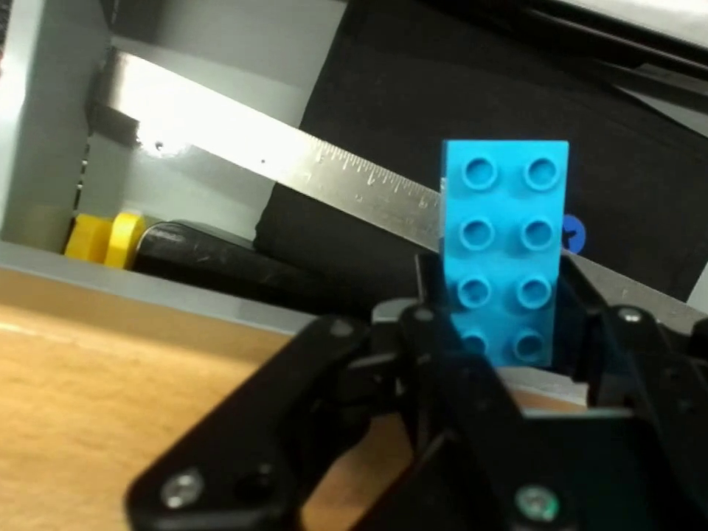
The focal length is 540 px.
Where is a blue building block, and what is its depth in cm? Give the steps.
Position in the image: (506, 243)
Edge pixels: (499, 365), (505, 140)
Size in the image = √((505 − 499)² + (365 − 140)²) = 225 px
Real size ≈ 6.4 cm
Depth = focal length × real size ÷ size in the image = 540 × 6.4 ÷ 225 = 15.4 cm
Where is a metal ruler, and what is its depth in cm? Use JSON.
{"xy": [281, 150], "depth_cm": 24.3}
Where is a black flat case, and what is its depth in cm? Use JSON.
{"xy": [383, 95], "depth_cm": 26.3}
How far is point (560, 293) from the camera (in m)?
0.156
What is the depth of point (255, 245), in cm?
26.4
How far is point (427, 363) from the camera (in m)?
0.100
